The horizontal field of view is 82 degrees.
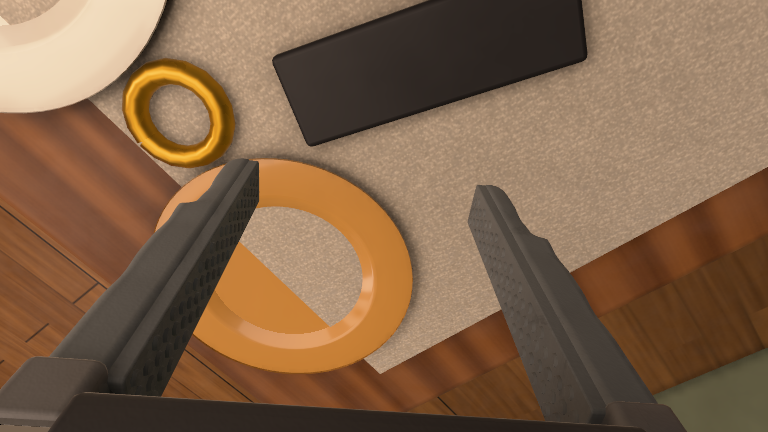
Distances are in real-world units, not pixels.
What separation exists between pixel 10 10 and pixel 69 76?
1.83 inches

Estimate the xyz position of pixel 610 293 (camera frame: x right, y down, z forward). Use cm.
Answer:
(18.1, 6.2, 35.1)

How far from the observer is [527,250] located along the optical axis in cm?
12.6

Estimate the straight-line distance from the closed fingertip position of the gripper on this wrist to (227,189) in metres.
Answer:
0.053

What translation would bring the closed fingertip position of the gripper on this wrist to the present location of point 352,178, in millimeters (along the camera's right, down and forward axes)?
(-16, -17, 137)

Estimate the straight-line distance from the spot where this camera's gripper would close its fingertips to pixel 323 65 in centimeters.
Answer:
12.8

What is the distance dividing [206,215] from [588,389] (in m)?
0.101

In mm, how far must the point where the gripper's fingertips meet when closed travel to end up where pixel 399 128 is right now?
130

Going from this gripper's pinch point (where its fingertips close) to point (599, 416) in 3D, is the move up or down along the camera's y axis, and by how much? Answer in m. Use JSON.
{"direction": "down", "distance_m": 0.046}

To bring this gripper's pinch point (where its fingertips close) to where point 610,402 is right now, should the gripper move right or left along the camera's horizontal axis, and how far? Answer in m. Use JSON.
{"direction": "right", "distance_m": 0.048}

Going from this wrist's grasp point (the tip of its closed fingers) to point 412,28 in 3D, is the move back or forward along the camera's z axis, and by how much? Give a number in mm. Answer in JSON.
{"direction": "forward", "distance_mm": 83}

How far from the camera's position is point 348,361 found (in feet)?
1.239

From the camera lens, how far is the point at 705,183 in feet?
0.981

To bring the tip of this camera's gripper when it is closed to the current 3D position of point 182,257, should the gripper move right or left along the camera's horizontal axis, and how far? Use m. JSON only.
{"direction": "left", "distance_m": 0.041}

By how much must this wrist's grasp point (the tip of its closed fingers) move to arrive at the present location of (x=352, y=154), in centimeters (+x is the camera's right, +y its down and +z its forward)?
(-1.5, -3.2, 12.8)

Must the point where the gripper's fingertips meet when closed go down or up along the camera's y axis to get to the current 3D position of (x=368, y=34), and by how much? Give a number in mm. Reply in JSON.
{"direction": "up", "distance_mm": 96}

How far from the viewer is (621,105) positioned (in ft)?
0.906

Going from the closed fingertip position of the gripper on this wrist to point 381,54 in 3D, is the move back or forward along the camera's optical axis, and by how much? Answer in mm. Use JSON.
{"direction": "forward", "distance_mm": 90}

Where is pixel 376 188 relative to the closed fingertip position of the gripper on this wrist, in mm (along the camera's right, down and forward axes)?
(1, -10, 140)

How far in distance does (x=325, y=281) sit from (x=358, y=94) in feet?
0.494
